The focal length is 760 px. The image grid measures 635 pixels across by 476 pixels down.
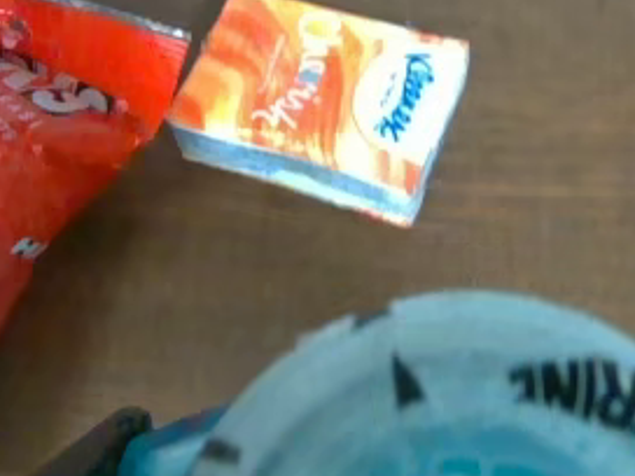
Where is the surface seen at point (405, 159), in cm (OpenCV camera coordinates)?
(2.4, -2.1, 20.4)

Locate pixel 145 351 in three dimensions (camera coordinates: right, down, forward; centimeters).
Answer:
(-4.7, 3.2, 22.9)

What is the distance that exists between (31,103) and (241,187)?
2.52 inches

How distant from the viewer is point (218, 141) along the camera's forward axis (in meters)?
0.218

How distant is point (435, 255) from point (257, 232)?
54mm

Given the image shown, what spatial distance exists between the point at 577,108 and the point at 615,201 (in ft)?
0.110

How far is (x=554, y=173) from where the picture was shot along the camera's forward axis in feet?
0.739

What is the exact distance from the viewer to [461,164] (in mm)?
231

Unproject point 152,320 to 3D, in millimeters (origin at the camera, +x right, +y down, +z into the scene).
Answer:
(-46, 23, 232)

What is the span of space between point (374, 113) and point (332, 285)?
0.172ft

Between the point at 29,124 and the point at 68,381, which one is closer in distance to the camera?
the point at 29,124

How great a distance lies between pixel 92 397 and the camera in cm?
22.8

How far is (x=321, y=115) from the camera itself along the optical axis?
21.1 cm

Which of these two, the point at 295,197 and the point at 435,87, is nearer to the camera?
the point at 435,87

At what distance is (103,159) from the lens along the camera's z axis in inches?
8.22

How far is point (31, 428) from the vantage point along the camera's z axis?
228 mm

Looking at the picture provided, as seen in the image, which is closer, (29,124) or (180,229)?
(29,124)

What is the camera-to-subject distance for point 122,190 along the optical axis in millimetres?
248

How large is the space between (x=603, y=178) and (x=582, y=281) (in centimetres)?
3.4

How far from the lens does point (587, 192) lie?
0.221m

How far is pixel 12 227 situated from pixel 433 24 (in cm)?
14.2
